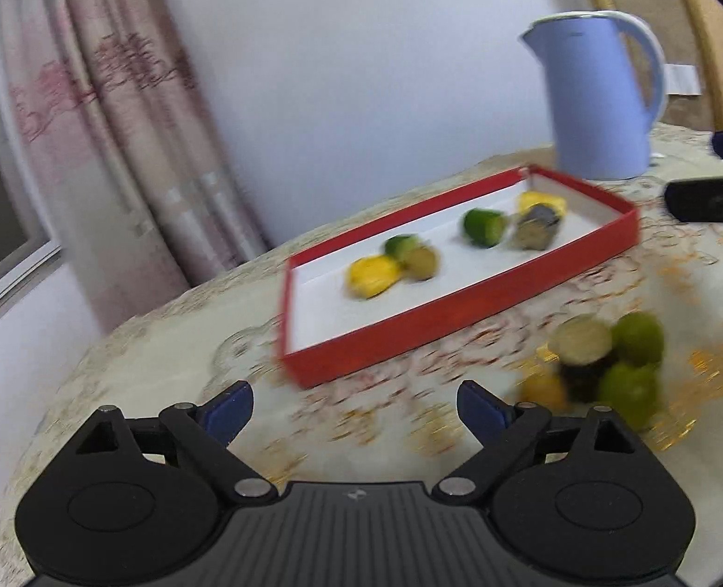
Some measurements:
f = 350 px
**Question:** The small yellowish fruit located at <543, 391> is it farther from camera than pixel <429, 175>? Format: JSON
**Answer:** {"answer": false}

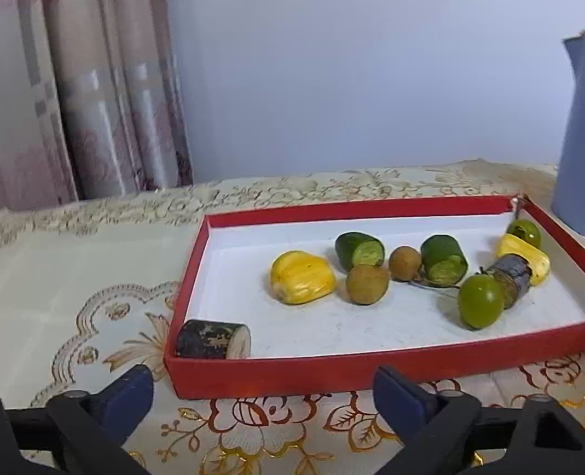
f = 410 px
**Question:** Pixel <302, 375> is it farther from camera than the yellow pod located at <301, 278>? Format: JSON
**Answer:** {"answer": false}

